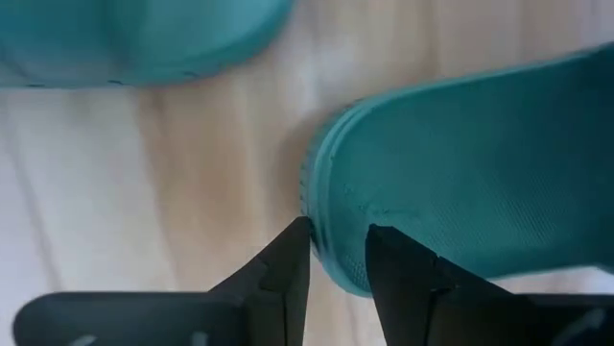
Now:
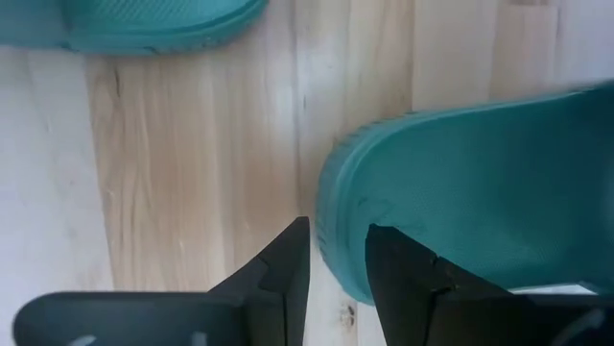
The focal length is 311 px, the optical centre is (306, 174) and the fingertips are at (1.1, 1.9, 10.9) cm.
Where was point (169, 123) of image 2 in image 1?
[209, 136]
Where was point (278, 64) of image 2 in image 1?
[304, 68]
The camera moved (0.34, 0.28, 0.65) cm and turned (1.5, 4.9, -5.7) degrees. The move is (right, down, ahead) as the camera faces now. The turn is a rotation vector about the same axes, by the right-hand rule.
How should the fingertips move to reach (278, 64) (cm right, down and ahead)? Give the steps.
Match in image 1: (304, 68)
Lens distortion: small
Without the rotation = (304, 68) rotated by (-1.5, -4.9, 5.7) degrees = (288, 76)
Parallax in y = 76 - 64 = 12 px
Pixels from centre = 76 - 174 = -98 px
Depth = (focal length × move down - pixels from centre × move ahead) / parallax = (311 × 0.28 - (-98) × 0.65) / 12 = (87.08 - (-63.7)) / 12 = 150.78 / 12 = 12.6 cm
Right of the camera = (x - centre x) × depth / focal length = (278 - 306) × 12.6 / 311 = -1.1 cm
Down from the camera = (y - centre y) × depth / focal length = (64 - 174) × 12.6 / 311 = -4.5 cm
Offset = (right, down, depth) - fingertips = (-1.1, -4.5, 12.6) - (1.1, 1.9, 10.9) = (-2.2, -6.4, 1.7) cm
Is that point where the fingertips would close? no
